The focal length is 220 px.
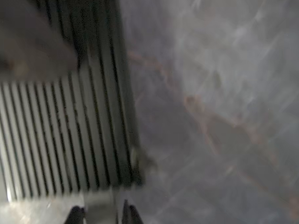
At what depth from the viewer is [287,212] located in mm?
125

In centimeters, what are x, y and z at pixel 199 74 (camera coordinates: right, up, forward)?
(2.1, 1.6, 10.6)

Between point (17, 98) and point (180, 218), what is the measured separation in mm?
92

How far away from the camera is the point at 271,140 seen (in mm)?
117

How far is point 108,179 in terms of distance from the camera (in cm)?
8.0

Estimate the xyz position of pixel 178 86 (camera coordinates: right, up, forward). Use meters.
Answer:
(0.012, 0.011, 0.106)

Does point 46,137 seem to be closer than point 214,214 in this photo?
Yes

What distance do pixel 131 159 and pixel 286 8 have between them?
3.53 inches

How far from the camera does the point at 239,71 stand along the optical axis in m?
0.108

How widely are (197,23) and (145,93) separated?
0.119 ft

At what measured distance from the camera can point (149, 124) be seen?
0.350ft

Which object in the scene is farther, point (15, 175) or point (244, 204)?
point (244, 204)

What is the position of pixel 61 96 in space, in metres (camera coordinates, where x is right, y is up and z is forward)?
(-0.030, 0.005, 0.072)

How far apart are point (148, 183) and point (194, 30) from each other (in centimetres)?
6.9

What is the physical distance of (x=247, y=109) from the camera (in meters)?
0.112

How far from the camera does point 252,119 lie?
114 mm

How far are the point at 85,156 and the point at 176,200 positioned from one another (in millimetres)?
58

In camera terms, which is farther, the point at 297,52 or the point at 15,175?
the point at 297,52

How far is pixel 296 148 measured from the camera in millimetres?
119

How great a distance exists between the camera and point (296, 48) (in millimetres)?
110

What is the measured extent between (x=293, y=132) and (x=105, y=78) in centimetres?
9.1
